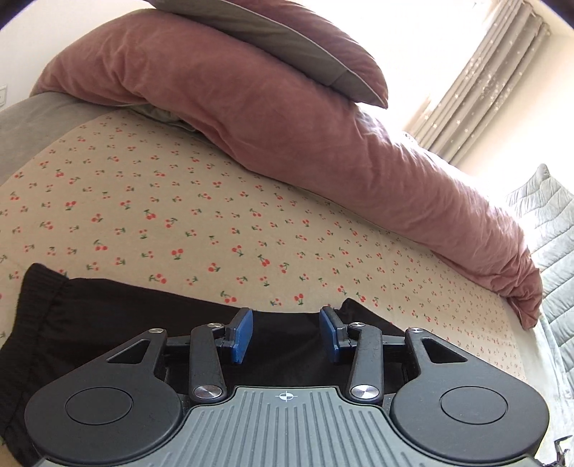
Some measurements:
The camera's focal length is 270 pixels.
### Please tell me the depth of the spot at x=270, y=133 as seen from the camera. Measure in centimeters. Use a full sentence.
The distance from the camera to the spot at x=270, y=133 is 38.7 cm.

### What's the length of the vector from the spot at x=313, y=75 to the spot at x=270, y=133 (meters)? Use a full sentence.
In the real scene, the spot at x=313, y=75 and the spot at x=270, y=133 are separated by 0.171 m, point to point.

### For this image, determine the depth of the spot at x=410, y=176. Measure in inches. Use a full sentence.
The depth of the spot at x=410, y=176 is 17.7 in.

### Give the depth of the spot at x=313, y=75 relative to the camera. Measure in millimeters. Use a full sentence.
Relative to the camera, the spot at x=313, y=75 sits at a depth of 428 mm.

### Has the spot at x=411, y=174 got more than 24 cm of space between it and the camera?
Yep

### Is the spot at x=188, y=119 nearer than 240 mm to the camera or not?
Nope

